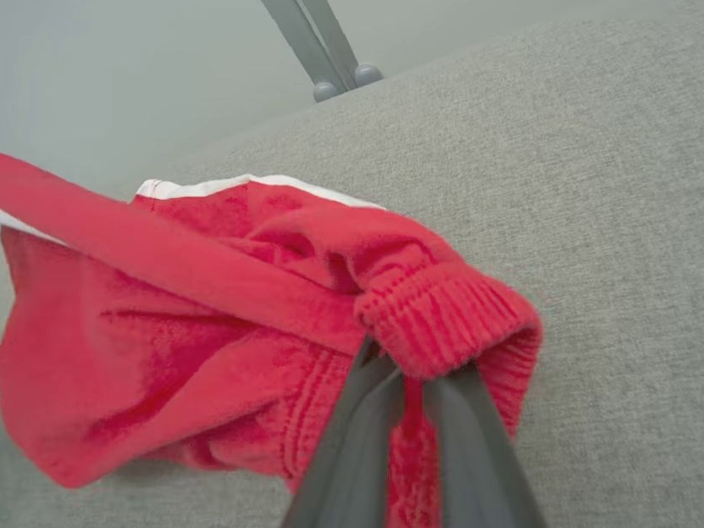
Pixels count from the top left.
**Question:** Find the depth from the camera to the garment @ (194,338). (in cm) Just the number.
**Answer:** 16.7

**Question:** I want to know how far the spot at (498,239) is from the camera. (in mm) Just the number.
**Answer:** 181

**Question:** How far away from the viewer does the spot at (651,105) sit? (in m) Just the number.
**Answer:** 0.186

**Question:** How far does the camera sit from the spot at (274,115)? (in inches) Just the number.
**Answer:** 27.2

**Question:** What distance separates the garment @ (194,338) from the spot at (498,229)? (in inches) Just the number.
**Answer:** 5.3

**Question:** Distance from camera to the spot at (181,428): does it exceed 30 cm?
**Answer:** no

